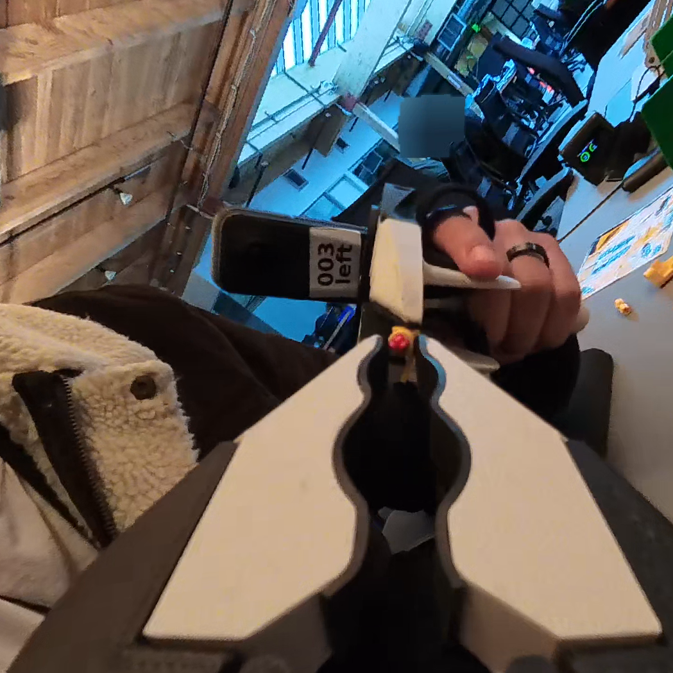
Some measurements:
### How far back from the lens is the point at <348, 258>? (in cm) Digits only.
30.6

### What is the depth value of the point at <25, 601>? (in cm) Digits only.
29.1

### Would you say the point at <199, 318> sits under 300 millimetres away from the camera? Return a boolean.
False

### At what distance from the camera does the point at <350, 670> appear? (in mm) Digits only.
307

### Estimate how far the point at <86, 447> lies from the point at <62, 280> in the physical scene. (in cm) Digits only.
559.9

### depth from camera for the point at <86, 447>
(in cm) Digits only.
32.6

